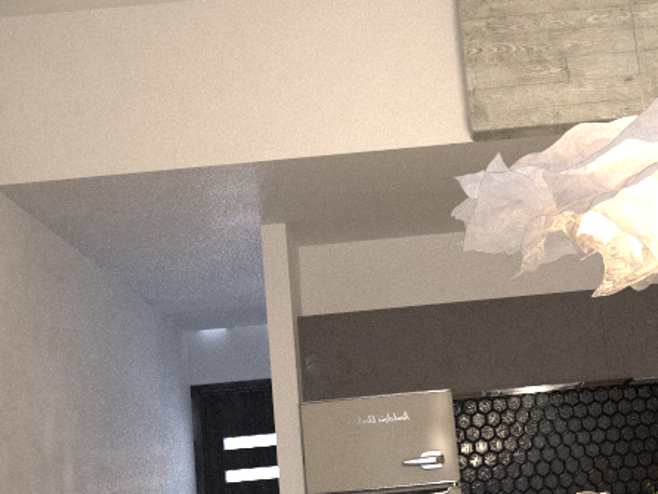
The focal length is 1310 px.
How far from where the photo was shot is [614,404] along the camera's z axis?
762 centimetres

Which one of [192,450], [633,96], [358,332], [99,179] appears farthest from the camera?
[192,450]

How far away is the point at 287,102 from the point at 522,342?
2.14m

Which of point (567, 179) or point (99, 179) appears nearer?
point (567, 179)

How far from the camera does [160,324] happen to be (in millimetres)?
9788

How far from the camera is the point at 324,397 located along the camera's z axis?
7439 mm

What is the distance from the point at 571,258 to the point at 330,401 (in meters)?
1.82

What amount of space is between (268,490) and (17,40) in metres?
5.19

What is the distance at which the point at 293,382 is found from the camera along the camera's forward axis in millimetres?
7189

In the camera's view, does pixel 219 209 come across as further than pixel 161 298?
No

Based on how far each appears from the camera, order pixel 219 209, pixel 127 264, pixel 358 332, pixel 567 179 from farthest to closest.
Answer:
pixel 127 264, pixel 358 332, pixel 219 209, pixel 567 179

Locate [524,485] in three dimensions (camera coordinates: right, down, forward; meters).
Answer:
(1.14, 1.40, 7.57)

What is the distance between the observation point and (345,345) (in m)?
7.49

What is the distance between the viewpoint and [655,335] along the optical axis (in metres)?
7.35

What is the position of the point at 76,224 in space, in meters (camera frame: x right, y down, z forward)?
(-1.33, -0.12, 7.06)

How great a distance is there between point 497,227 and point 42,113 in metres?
3.40

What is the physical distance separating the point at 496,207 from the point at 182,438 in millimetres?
7231

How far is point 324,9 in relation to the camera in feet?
20.7

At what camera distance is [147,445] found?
893 cm

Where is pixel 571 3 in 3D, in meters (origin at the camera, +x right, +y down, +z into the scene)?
(1.12, -1.12, 6.01)

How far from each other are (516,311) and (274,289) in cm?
139

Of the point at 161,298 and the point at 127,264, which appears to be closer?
the point at 127,264

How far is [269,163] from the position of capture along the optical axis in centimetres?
621
